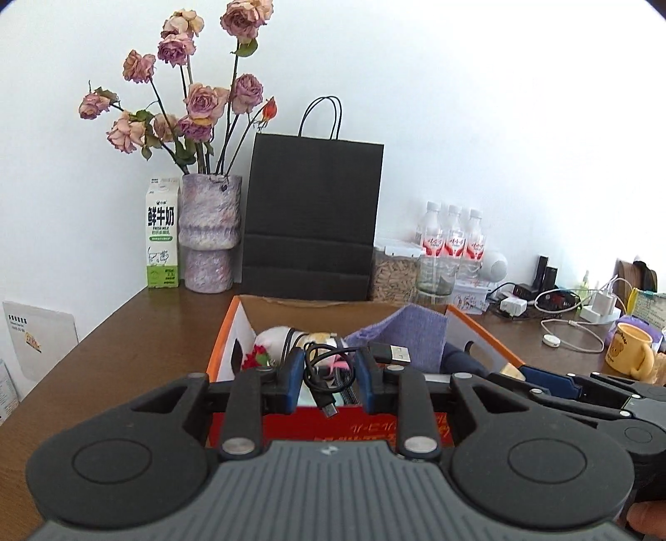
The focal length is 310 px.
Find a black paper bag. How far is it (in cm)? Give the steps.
Pixel: (312, 220)
Opposite edges: (246, 212), (375, 224)
Size in pixels = sqrt((375 - 246)**2 + (224 - 212)**2) = 130 px
Real size ~ 25.4 cm
Distance from the camera = focal length * real size / size in pixels = 310 * 25.4 / 130 = 60.6 cm
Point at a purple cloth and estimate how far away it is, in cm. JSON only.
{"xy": [410, 330], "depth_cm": 37.3}
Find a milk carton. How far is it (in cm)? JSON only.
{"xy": [162, 237], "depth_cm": 58.5}
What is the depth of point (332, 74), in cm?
61.0
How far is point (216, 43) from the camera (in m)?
0.553
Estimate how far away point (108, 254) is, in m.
0.670
